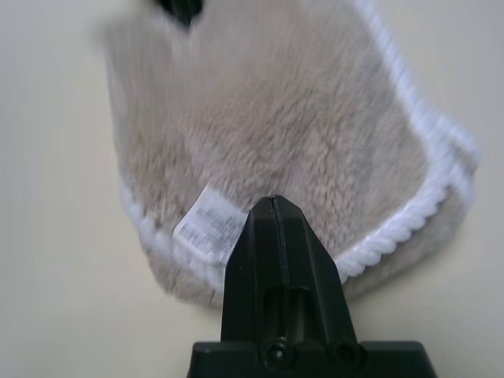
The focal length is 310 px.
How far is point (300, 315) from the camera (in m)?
0.08
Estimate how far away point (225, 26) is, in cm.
17.2
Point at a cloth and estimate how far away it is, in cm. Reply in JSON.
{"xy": [287, 98], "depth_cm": 15.1}
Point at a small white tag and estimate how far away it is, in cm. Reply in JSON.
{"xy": [210, 228], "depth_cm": 13.1}
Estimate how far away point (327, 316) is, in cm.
7.4
